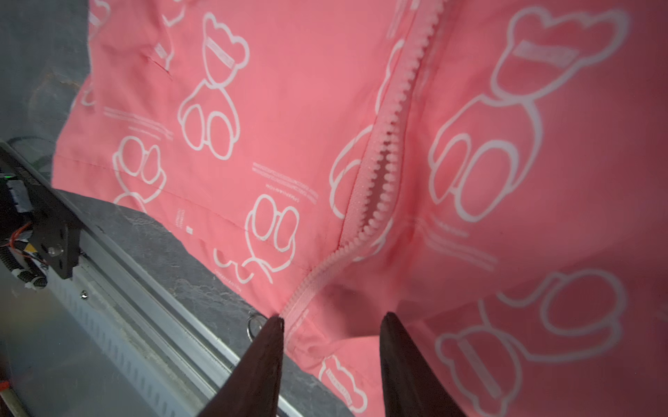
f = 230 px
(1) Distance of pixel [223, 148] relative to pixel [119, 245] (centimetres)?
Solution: ~16.4 cm.
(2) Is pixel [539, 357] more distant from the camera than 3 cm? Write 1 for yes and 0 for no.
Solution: 1
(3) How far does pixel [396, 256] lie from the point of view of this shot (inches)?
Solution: ~4.0 in.
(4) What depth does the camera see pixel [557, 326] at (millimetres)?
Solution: ~83 mm.
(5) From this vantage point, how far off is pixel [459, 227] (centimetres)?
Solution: ~8.7 cm.
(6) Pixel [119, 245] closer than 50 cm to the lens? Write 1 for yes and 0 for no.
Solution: 1
